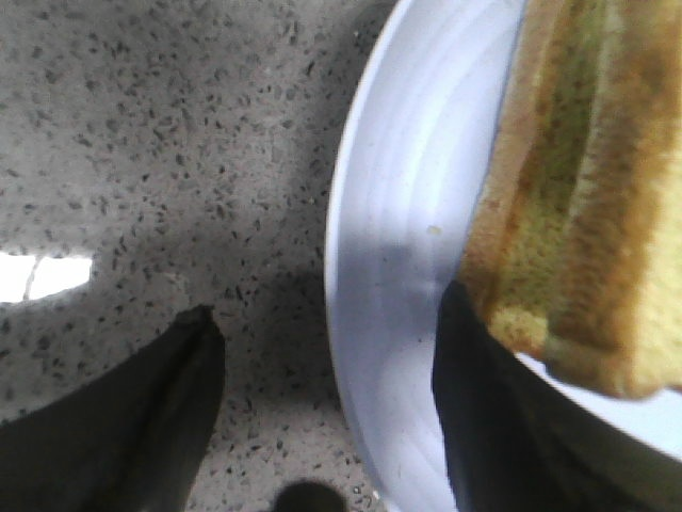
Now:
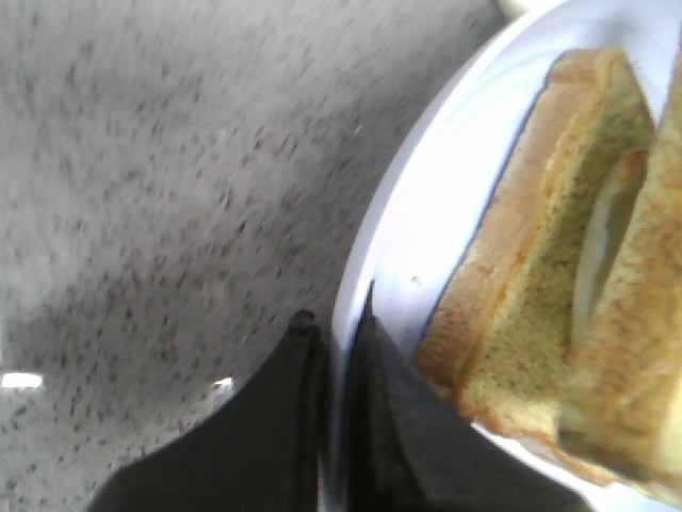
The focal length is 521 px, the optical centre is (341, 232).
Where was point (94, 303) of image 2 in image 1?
[137, 137]
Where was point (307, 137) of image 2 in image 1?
out of view
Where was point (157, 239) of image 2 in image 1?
[209, 66]
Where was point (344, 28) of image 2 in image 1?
out of view
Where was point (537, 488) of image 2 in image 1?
on the gripper
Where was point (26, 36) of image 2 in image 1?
out of view
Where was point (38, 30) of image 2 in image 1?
out of view
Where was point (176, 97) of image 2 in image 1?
out of view
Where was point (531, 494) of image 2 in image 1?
on the gripper
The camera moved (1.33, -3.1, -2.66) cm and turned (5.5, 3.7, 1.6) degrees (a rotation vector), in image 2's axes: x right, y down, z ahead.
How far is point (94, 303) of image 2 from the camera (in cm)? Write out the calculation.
In image 1: (137, 137)
Lens distortion: small
Without the rotation = (137, 137) rotated by (-5.5, -3.7, -1.6) degrees = (98, 192)
Parallax in y = 192 - 303 = -111 px
Pixels from centre = 192 - 232 = -40 px
Depth = (focal length · move down - pixels from centre · move ahead) / parallax = (521 · (-3.1) - (-40) · (-2.66)) / (-111) = (-1615.1 - 106.4) / (-111) = -1721.5 / (-111) = 15.5 cm
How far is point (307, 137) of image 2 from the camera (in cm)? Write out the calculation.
In image 1: out of view, so can't triangulate
Depth ≈ 18.4 cm
